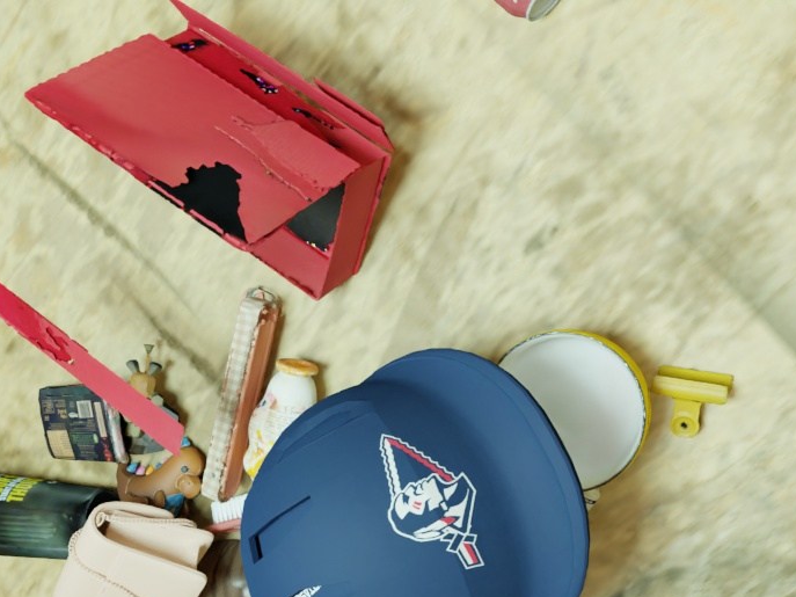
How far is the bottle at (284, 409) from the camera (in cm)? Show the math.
Edge pixels: (308, 359), (251, 478)
Actual size ≈ 11.1 cm
Apparent size = sqrt((308 - 251)^2 + (478 - 359)^2) = 132 px
Focal length ≈ 1060 px
Depth = focal length * actual size / apparent size = 1060 * 11.1 / 132 = 89.1 cm
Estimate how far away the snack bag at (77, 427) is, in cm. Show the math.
Edge pixels: (41, 422), (122, 422)
Actual size ≈ 7.6 cm
Apparent size = 122 - 41 = 81 px
Depth = focal length * actual size / apparent size = 1060 * 7.6 / 81 = 99.5 cm
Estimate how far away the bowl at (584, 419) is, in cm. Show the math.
Edge pixels: (535, 335), (625, 468)
Actual size ≈ 11.8 cm
Apparent size = sqrt((625 - 535)^2 + (468 - 335)^2) = 161 px
Depth = focal length * actual size / apparent size = 1060 * 11.8 / 161 = 77.7 cm
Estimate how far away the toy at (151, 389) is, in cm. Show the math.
Edge pixels: (149, 343), (147, 455)
Actual size ≈ 10.3 cm
Apparent size = sqrt((149 - 147)^2 + (455 - 343)^2) = 112 px
Depth = focal length * actual size / apparent size = 1060 * 10.3 / 112 = 97.5 cm
